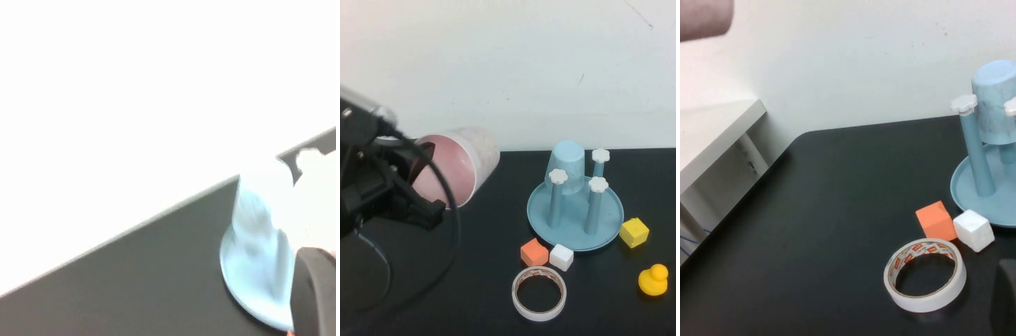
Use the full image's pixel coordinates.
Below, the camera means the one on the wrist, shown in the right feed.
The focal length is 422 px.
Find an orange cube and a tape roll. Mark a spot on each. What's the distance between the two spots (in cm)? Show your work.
Orange cube: pixel (937, 218), depth: about 48.0 cm
Tape roll: pixel (926, 273), depth: about 46.2 cm
Offset across the image: about 6.1 cm
Depth offset = 48.0 - 46.2 = 1.8 cm
Distance = sqrt(offset across the image^2 + depth offset^2) = sqrt(6.1^2 + 1.8^2) = 6.4 cm
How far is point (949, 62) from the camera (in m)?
0.71
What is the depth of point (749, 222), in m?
0.72
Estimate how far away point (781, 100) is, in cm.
96.2
